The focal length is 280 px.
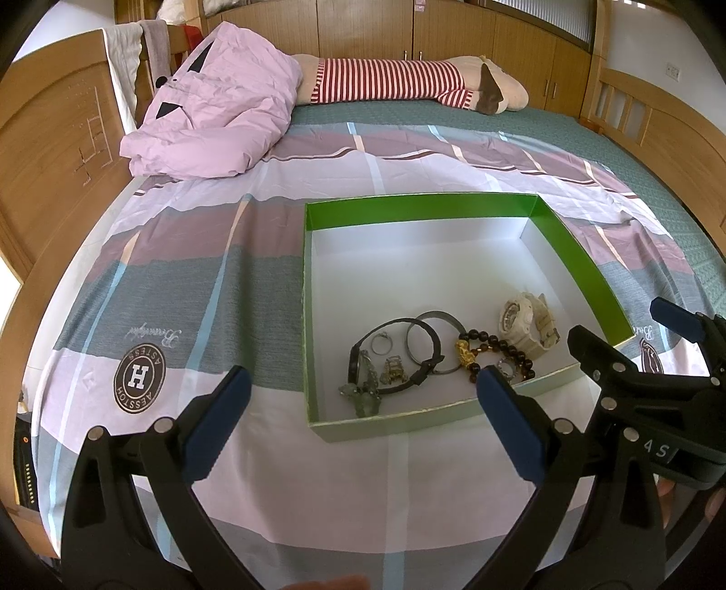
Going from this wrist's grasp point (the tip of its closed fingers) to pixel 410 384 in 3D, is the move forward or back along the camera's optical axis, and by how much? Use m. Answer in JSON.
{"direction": "forward", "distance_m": 0.074}

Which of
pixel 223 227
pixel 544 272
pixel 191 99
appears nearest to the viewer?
pixel 544 272

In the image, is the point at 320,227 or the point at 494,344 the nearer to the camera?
the point at 494,344

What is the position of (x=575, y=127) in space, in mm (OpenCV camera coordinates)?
(988, -751, 849)

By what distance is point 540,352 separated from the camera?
0.20 m

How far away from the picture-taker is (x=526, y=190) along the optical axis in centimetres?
40.8

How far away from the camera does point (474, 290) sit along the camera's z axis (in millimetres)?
272

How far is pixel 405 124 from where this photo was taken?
60.2 centimetres

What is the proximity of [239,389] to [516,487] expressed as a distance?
211 mm

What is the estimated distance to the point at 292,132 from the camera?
0.57m

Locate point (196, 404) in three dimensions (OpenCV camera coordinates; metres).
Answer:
(-0.055, 0.038, 0.074)

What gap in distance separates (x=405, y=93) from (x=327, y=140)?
46.9cm

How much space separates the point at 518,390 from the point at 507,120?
3.084ft

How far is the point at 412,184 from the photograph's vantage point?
402 millimetres

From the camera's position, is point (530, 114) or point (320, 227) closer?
point (320, 227)

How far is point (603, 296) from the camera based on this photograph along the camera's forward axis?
19.1 centimetres

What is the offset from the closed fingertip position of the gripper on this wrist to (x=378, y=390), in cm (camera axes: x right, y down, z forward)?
(1.2, 4.4, 7.6)

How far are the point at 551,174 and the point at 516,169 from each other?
101 mm

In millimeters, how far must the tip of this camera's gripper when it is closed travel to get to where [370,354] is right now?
104

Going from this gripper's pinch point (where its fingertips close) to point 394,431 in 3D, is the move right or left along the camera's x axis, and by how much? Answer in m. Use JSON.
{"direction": "right", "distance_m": 0.022}

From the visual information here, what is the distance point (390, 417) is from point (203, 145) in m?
0.50

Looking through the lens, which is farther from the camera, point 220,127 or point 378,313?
point 220,127

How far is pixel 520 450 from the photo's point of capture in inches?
2.59

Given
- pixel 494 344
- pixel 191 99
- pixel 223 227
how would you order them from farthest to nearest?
pixel 191 99, pixel 223 227, pixel 494 344

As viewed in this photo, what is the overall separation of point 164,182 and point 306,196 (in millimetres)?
372

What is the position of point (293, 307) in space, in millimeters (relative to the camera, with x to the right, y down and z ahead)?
(-68, 18, 264)

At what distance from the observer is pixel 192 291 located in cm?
27.8
